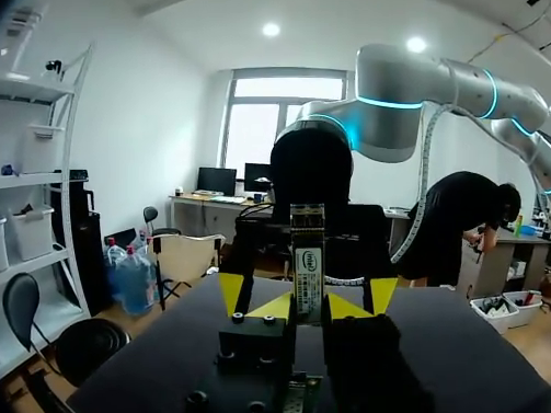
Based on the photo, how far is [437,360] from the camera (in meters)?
0.239

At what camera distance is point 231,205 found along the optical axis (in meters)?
2.413

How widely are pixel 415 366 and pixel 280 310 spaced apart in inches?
12.47

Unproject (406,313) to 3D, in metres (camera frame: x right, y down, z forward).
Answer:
(0.279, 0.238, 0.404)

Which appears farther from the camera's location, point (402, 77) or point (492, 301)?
point (492, 301)

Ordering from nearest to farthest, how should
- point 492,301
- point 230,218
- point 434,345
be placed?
point 434,345 < point 492,301 < point 230,218

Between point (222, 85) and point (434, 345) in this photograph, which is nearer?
point (434, 345)

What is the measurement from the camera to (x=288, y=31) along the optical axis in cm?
190.5

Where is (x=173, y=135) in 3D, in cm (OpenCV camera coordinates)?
(-129.4, -87.2, 258.8)

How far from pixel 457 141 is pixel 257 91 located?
9.434 ft

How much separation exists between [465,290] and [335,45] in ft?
9.191

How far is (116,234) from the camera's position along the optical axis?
1.834 meters

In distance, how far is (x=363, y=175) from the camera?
276.6 centimetres

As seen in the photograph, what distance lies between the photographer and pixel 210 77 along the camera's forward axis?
3.042 meters

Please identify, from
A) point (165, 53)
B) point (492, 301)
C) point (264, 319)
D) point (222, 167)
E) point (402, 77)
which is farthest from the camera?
point (222, 167)

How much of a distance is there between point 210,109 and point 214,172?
1.010m

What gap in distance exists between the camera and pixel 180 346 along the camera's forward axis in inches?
11.72

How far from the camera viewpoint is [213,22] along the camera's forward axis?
5.735 ft

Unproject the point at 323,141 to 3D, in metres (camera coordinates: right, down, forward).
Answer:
(0.036, -0.050, 0.169)

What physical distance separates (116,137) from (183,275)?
1500 millimetres

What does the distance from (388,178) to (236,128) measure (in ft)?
7.314

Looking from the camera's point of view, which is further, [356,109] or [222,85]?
[222,85]

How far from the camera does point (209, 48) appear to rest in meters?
2.316
